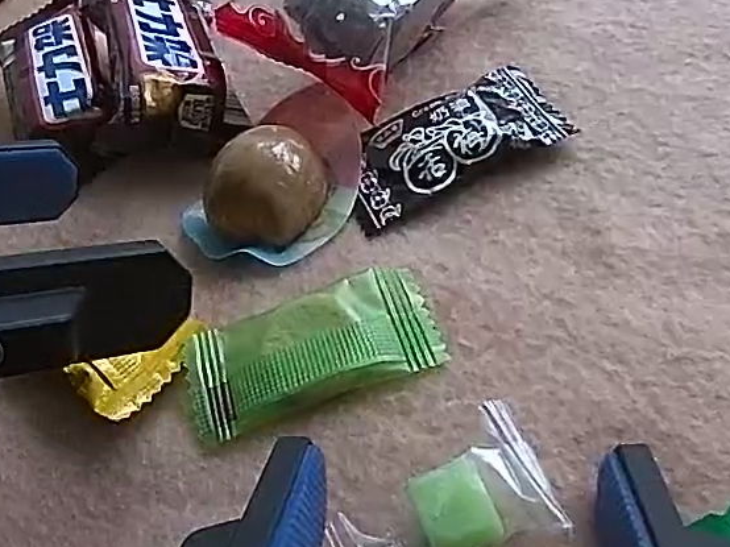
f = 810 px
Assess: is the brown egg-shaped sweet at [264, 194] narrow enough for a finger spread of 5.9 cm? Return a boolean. true
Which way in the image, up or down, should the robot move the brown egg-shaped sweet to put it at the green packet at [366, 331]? down
